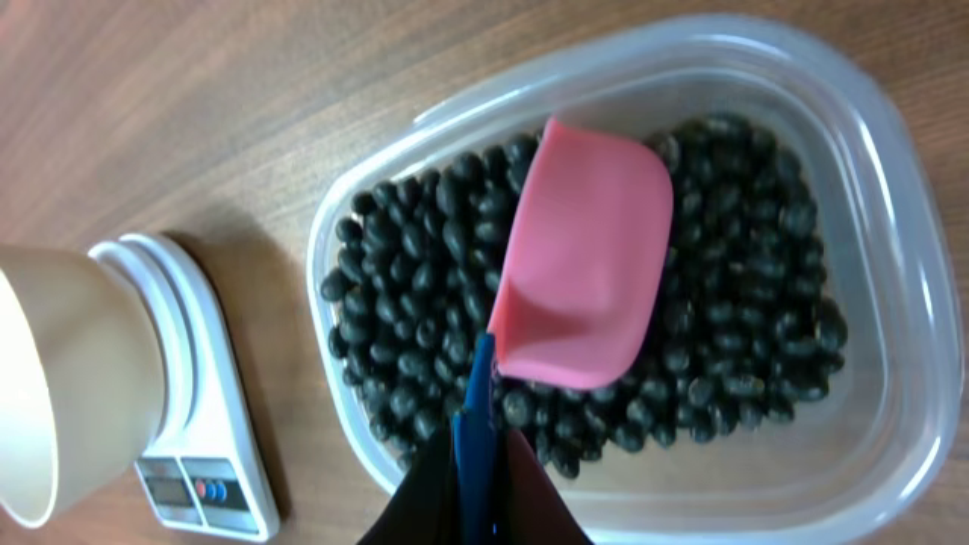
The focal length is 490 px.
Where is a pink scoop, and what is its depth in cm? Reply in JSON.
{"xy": [594, 217], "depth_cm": 12.1}
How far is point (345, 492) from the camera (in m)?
0.288
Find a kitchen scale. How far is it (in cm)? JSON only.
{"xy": [200, 464], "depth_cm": 33.0}
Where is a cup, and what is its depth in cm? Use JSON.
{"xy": [82, 371], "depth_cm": 24.9}
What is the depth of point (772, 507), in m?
0.169
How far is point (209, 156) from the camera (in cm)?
31.1
